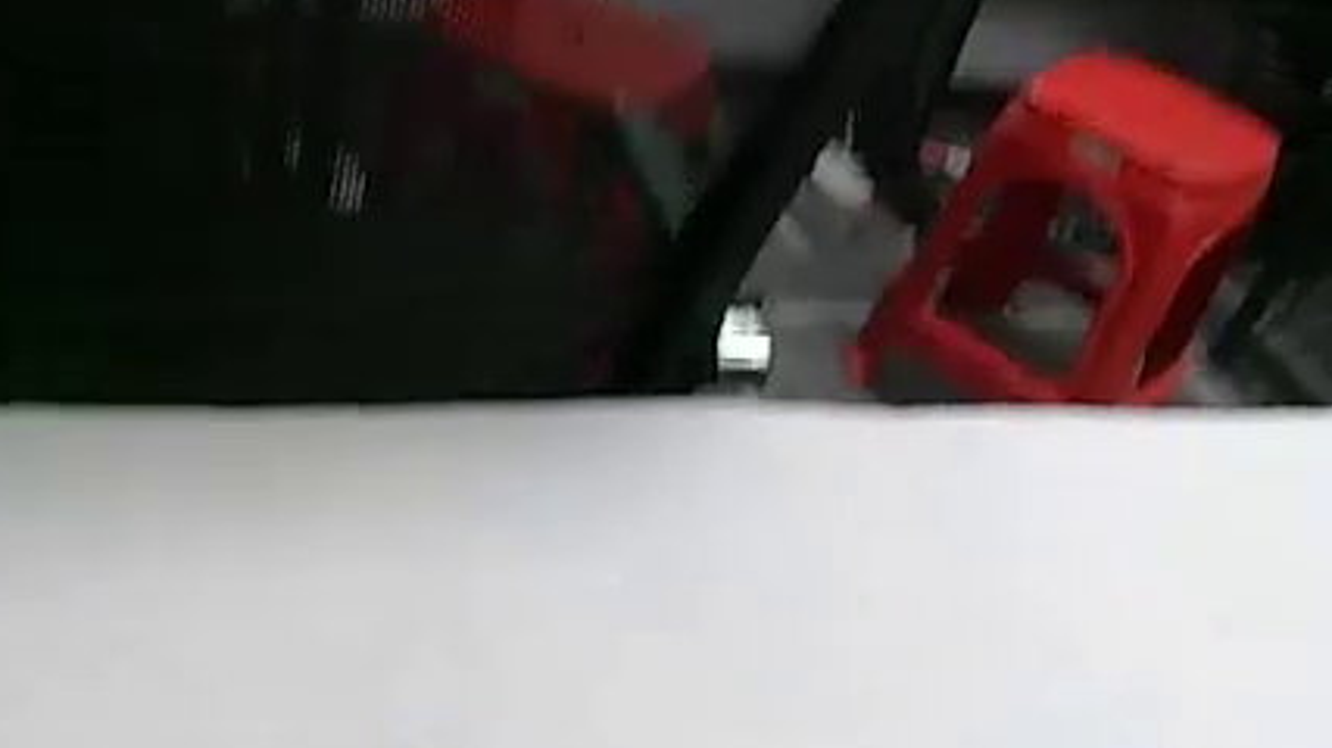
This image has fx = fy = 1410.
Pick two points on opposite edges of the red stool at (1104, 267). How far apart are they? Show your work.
Real size: about 33.7 cm
Edge pixels: (949, 199), (1203, 311)
Size in pixels = sqrt((1203 - 949)^2 + (311 - 199)^2) = 278 px
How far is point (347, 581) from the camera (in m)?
0.343
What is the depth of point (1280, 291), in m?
2.166
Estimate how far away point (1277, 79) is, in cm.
215.5
